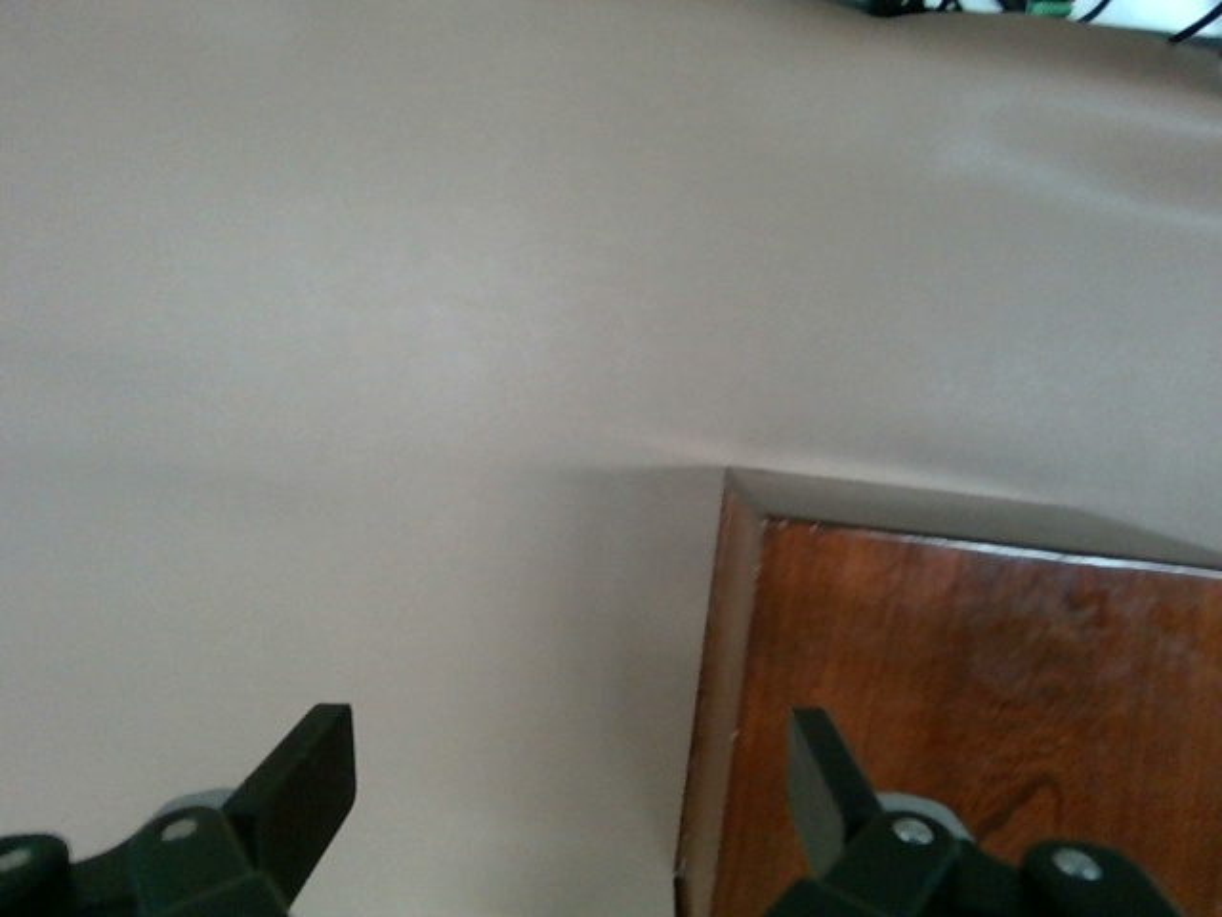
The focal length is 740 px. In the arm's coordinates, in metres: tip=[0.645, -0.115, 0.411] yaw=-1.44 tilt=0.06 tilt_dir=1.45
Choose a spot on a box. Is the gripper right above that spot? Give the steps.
Box: pixel (953, 707)
Going straight down, the gripper lands at: (636, 507)
Offset right in the image ~ 0.163 m
Offset up in the image ~ -0.076 m
Image right, in the arm's axes = (cos(yaw), sin(yaw)) = (cos(-1.44), sin(-1.44)) = (0.130, -0.991)
Image up, in the arm's axes = (-sin(yaw), cos(yaw)) = (0.991, 0.130)
Move = offset right * image right + offset up * image up = 0.163 * (0.130, -0.991) + (-0.076) * (0.991, 0.130) = (-0.054, -0.171) m
New position = tip + move = (0.645, -0.115) + (-0.054, -0.171) = (0.591, -0.286) m
Distance to move = sqrt((-0.054)**2 + (-0.171)**2) = 0.179 m
Lined up (within 0.02 m)? 0.179 >= 0.02, so no
